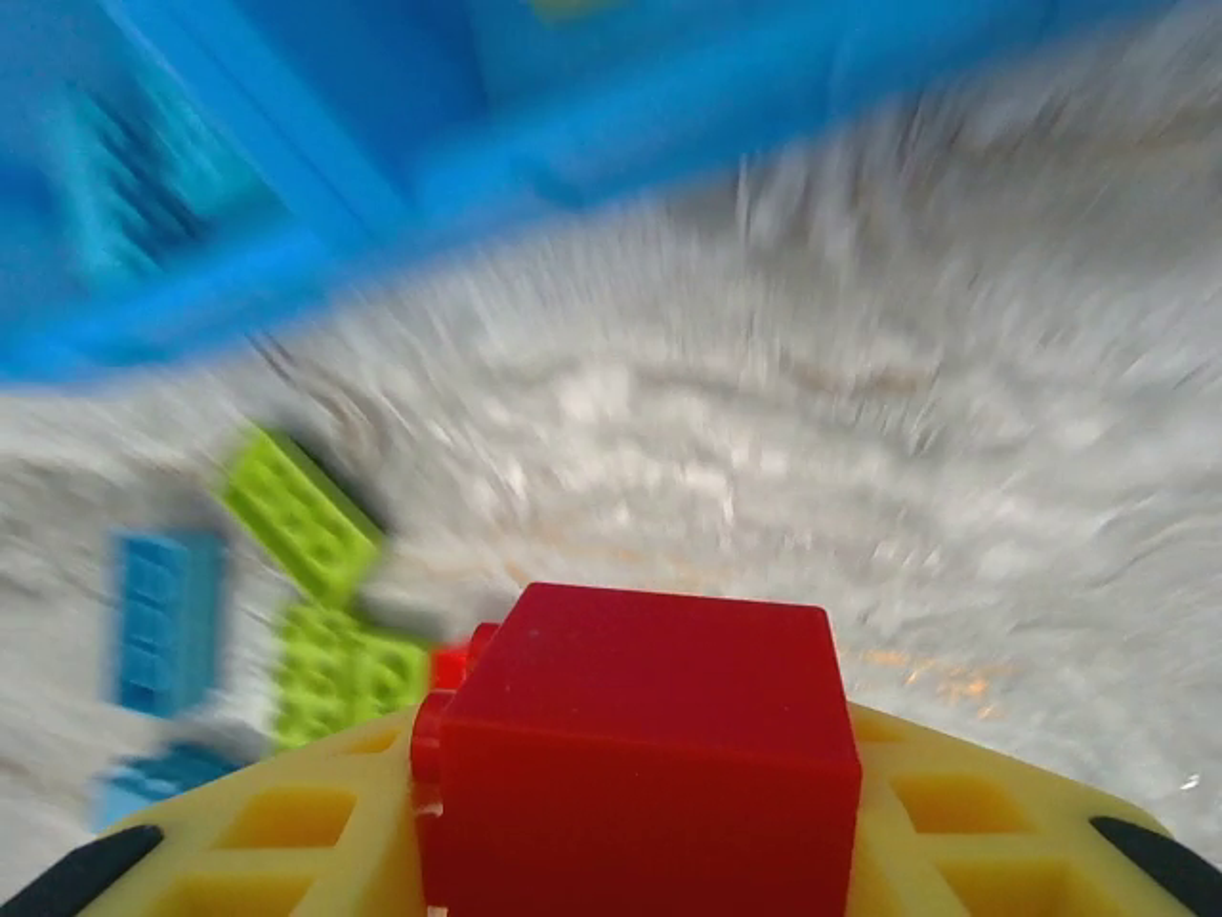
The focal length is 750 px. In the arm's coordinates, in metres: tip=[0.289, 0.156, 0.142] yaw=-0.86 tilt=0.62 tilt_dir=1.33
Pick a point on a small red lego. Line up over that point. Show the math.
Small red lego: pixel (642, 753)
Spot straight below the gripper: (622, 741)
Gap right in the image ≈ 0.014 m
Gap up in the image ≈ 0.008 m
Image right, in the arm's axes = (cos(yaw), sin(yaw)) = (cos(-0.86), sin(-0.86)) = (0.652, -0.758)
Image up, in the arm's axes = (-sin(yaw), cos(yaw)) = (0.758, 0.652)
Move = gap right × image right + gap up × image up = 0.014 × (0.652, -0.758) + 0.008 × (0.758, 0.652) = (0.015, -0.005) m
Goal = tip + move = (0.289, 0.156) + (0.015, -0.005) = (0.304, 0.151) m
Distance to move = √(0.015² + (-0.005)²) = 0.016 m
Lined up before the move (within 0.02 m)? 0.016 < 0.02, so yes
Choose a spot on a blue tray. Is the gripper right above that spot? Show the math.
Blue tray: pixel (214, 161)
Spot straight below the gripper: (622, 741)
Gap right in the image ≈ -0.177 m
Gap up in the image ≈ 0.145 m
Image right, in the arm's axes = (cos(yaw), sin(yaw)) = (cos(-0.86), sin(-0.86)) = (0.652, -0.758)
Image up, in the arm's axes = (-sin(yaw), cos(yaw)) = (0.758, 0.652)
Move = gap right × image right + gap up × image up = -0.177 × (0.652, -0.758) + 0.145 × (0.758, 0.652) = (-0.005, 0.229) m
Goal = tip + move = (0.289, 0.156) + (-0.005, 0.229) = (0.284, 0.385) m
Distance to move = √((-0.005)² + 0.229²) = 0.229 m
Lined up (within 0.02 m)? 0.229 ≥ 0.02, so no
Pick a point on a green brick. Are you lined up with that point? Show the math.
Green brick: pixel (308, 524)
Spot straight below the gripper: (622, 741)
Gap right in the image ≈ -0.155 m
Gap up in the image ≈ 0.024 m
Image right, in the arm's axes = (cos(yaw), sin(yaw)) = (cos(-0.86), sin(-0.86)) = (0.652, -0.758)
Image up, in the arm's axes = (-sin(yaw), cos(yaw)) = (0.758, 0.652)
Move = gap right × image right + gap up × image up = -0.155 × (0.652, -0.758) + 0.024 × (0.758, 0.652) = (-0.083, 0.133) m
Goal = tip + move = (0.289, 0.156) + (-0.083, 0.133) = (0.206, 0.289) m
Distance to move = √((-0.083)² + 0.133²) = 0.157 m
Lined up (within 0.02 m)? 0.157 ≥ 0.02, so no
